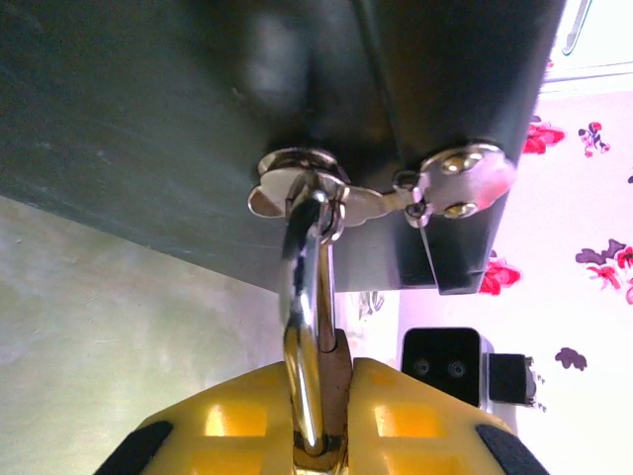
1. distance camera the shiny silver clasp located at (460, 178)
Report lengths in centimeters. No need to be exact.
around 6 centimetres
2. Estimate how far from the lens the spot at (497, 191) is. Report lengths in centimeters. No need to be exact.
around 6 centimetres
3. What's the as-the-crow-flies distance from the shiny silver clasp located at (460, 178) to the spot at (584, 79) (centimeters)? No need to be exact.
around 83 centimetres
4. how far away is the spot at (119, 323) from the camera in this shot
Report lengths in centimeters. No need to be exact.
around 11 centimetres
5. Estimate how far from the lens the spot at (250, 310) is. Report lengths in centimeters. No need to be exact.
around 18 centimetres
